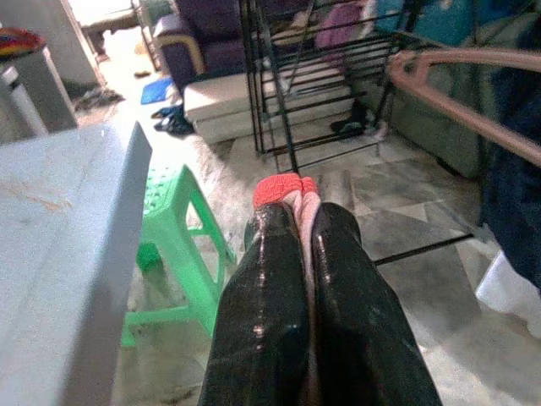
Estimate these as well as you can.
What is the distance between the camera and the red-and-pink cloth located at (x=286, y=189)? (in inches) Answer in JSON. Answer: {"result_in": 3.8}
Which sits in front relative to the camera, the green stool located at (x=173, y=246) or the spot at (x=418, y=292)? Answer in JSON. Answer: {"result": "green stool located at (x=173, y=246)"}
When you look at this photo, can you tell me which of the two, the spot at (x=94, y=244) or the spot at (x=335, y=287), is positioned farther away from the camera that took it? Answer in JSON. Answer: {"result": "spot at (x=94, y=244)"}
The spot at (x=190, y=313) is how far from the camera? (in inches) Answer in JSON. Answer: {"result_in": 32.5}
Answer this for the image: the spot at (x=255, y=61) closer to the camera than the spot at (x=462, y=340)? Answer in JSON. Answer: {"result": false}
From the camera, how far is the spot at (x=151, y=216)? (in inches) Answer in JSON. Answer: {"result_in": 26.5}
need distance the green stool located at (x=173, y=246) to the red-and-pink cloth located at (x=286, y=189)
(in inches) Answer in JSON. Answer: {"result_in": 25.9}
